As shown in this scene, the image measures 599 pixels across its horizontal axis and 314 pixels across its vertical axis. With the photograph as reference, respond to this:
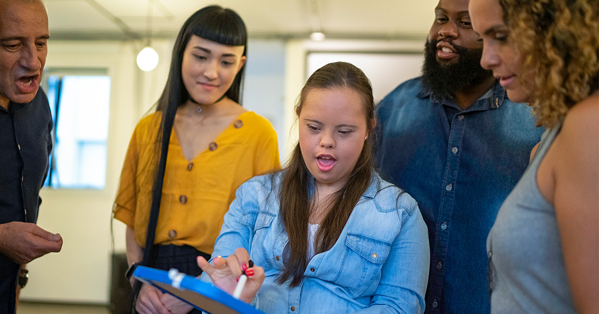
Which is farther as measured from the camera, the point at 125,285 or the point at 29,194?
the point at 125,285

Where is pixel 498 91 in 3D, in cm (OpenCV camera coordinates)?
(64, -21, 154)

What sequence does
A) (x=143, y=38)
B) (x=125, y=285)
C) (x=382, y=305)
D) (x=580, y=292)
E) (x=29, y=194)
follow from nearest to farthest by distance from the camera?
(x=580, y=292) → (x=382, y=305) → (x=29, y=194) → (x=125, y=285) → (x=143, y=38)

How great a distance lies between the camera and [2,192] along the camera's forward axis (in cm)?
146

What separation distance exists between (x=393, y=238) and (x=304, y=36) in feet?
16.2

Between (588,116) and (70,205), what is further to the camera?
(70,205)

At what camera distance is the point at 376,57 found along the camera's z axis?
5895 millimetres

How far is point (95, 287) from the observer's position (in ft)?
17.9

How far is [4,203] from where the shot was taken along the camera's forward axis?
1468 mm

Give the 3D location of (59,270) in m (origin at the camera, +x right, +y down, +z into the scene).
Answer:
(-2.72, 1.29, 5.43)

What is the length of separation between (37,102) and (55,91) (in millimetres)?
4497

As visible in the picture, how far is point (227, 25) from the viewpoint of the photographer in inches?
66.7

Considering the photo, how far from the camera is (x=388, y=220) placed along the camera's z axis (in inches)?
50.5

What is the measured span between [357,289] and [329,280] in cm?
8

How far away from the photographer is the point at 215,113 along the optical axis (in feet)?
5.82

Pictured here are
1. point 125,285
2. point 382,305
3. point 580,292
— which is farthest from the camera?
point 125,285

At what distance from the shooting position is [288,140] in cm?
172

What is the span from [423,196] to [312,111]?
0.53 m

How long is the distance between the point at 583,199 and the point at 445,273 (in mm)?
844

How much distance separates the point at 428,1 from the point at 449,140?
3549 millimetres

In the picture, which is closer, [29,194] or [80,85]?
[29,194]

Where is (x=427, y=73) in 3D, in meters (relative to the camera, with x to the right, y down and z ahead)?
(0.45, -0.29, 1.69)

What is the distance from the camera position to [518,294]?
93 centimetres
